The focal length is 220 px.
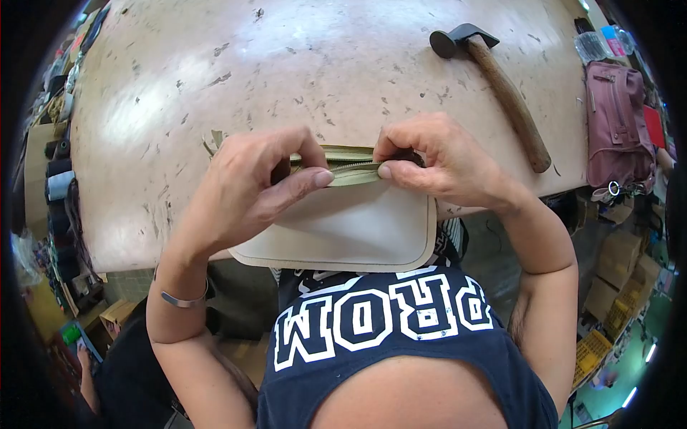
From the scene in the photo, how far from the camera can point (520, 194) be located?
134 mm

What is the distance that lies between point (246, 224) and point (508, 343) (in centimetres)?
25.1

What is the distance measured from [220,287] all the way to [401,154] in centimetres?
117.2

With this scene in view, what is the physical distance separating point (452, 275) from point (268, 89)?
0.888ft

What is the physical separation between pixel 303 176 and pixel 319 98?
0.352ft

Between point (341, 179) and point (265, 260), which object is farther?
point (265, 260)

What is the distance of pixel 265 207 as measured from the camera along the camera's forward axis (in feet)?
0.40

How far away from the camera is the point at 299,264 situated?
0.23 meters

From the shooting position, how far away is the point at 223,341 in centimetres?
108.7

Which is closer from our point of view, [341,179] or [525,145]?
[341,179]

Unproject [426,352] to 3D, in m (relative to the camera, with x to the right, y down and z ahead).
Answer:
(0.065, 0.112, 0.148)

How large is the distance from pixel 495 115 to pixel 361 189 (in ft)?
0.61

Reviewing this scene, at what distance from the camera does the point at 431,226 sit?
19.8cm

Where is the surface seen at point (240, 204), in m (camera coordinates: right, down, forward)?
(-0.061, -0.007, 0.113)

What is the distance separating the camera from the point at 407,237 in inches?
8.10

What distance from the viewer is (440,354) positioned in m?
0.14

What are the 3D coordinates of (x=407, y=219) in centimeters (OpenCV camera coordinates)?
(5.4, 0.2, 19.8)

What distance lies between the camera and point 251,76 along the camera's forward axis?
184 mm

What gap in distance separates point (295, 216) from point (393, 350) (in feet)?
0.47

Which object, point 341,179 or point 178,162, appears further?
point 178,162

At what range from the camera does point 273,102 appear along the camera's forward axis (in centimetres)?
19.3
